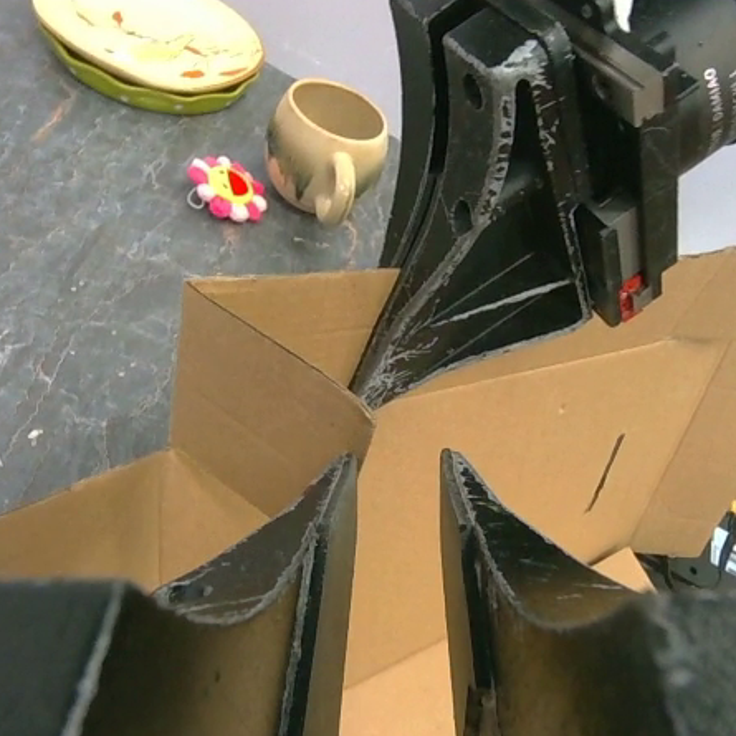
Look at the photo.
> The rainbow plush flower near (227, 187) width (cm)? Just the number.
6.8
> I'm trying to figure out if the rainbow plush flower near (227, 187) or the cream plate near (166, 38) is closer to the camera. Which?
rainbow plush flower
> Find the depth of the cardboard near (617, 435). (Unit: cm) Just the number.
35.4
